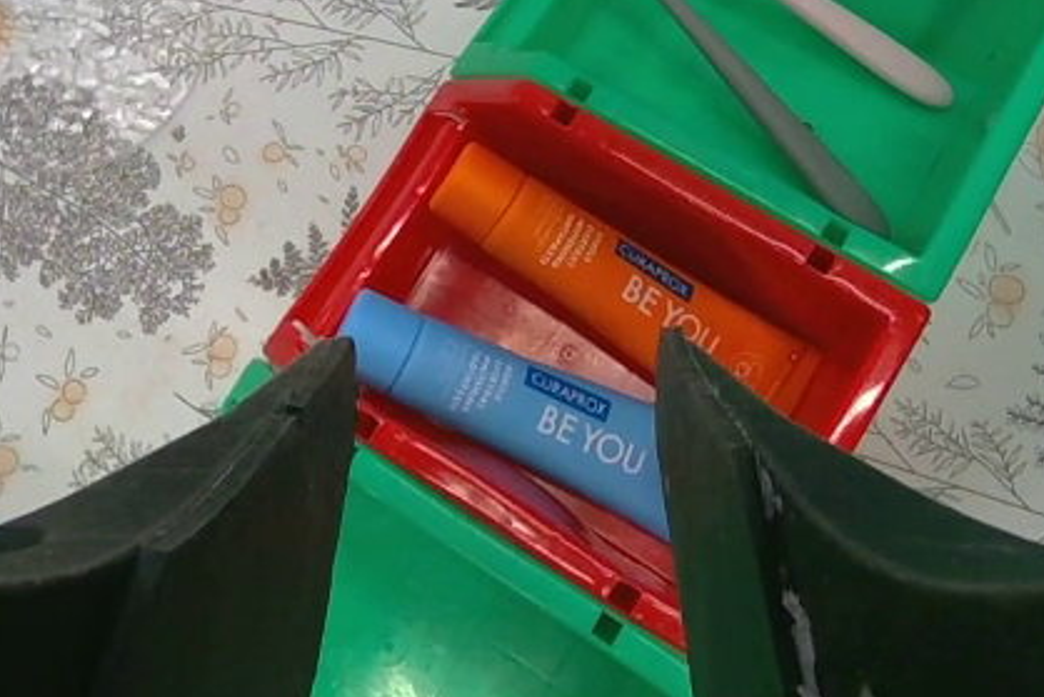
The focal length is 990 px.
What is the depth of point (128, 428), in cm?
37.2
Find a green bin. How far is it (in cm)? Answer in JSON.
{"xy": [1012, 1], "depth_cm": 33.0}
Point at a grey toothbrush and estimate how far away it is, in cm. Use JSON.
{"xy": [713, 51], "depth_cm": 35.4}
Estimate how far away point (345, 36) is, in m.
0.405
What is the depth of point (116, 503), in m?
0.085
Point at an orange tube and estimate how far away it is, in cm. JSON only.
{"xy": [625, 276], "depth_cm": 33.0}
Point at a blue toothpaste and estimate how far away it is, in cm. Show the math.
Location: (513, 413)
Edges: (496, 448), (539, 365)
Span in pixels = √((539 - 496)² + (448 - 365)²) = 93 px
True span ≈ 3.0 cm
Distance = focal length · true span / span in pixels = 990 · 3.0 / 93 = 31.9 cm
